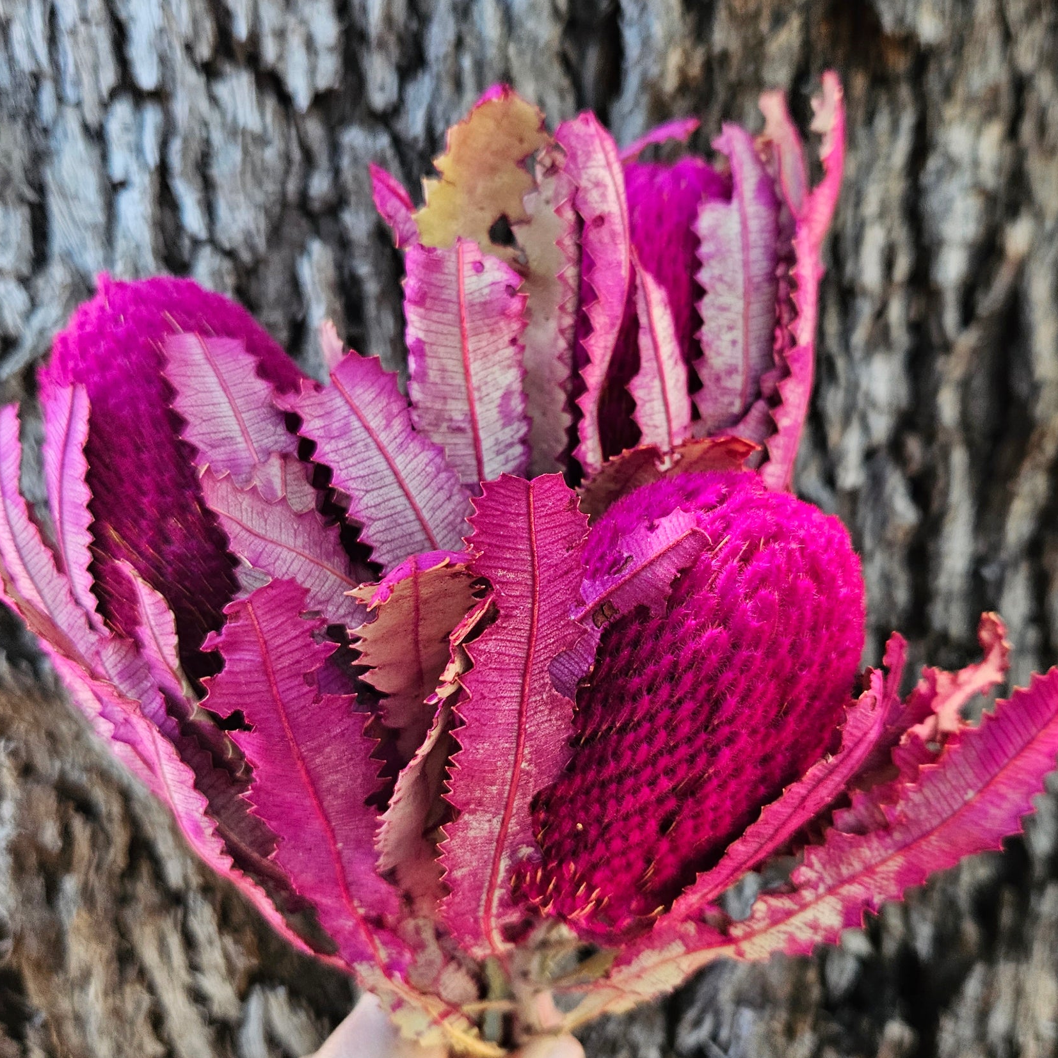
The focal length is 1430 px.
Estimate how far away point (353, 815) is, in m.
0.28
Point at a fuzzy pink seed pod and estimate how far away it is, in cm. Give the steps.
Pixel: (699, 701)
Edges: (582, 929), (798, 500)
Apparent span = sqrt((798 - 582)^2 + (929 - 500)^2) = 480 px
Real span: about 9.1 cm
Depth = focal length * real span / apparent span = 1430 * 9.1 / 480 = 27.1 cm
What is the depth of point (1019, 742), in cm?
27.9
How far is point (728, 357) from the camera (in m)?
0.32
